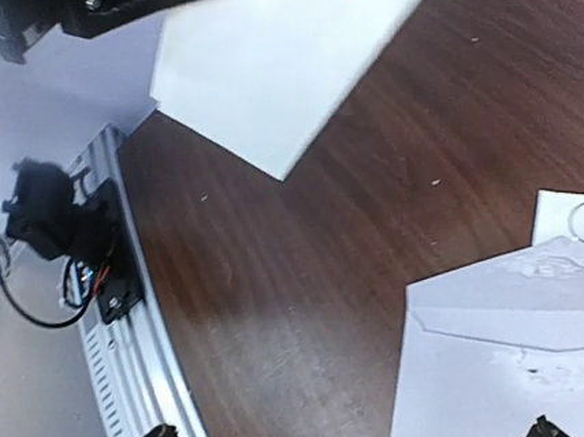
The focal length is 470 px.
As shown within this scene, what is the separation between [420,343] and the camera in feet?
1.025

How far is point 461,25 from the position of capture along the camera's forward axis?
1.317 ft

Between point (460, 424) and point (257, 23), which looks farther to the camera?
point (460, 424)

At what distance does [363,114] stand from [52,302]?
0.475m

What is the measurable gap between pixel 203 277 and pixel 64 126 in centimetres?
37.4

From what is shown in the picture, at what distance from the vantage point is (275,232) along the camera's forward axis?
0.420 meters

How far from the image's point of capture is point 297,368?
0.358 meters

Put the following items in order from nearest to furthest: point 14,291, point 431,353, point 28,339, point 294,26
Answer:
point 294,26, point 431,353, point 28,339, point 14,291

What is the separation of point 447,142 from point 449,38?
0.389 ft

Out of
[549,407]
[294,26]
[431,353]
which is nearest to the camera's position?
[294,26]

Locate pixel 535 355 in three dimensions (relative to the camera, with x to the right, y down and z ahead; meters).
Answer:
(0.158, 0.092, 0.267)

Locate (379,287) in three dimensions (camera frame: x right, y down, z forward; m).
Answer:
(0.066, 0.053, 0.348)

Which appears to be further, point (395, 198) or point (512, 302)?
point (395, 198)

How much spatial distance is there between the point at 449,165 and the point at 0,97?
59.4cm

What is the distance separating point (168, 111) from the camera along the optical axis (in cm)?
23.8

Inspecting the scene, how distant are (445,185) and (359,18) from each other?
0.733 feet

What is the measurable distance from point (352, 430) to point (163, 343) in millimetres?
216

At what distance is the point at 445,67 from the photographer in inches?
15.46

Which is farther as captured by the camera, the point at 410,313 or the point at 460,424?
the point at 410,313

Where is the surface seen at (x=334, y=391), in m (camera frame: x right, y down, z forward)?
(0.030, 0.131, 0.335)

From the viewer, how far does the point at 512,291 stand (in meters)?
0.279

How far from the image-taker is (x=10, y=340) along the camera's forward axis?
2.009ft

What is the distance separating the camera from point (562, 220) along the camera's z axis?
290 millimetres
